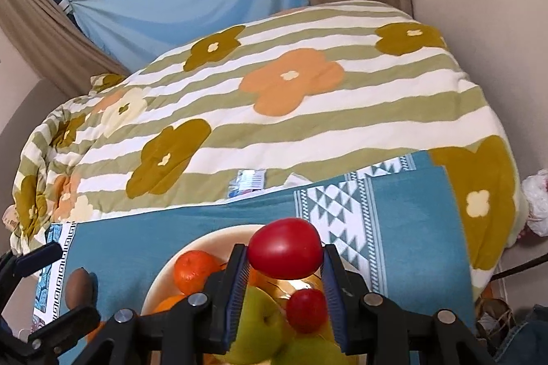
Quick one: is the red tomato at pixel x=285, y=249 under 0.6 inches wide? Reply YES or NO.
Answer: NO.
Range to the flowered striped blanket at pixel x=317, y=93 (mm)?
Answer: Maybe 573 millimeters.
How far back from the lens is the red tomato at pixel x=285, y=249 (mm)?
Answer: 105 millimeters, roughly.
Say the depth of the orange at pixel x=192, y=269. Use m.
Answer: The depth is 0.171 meters.
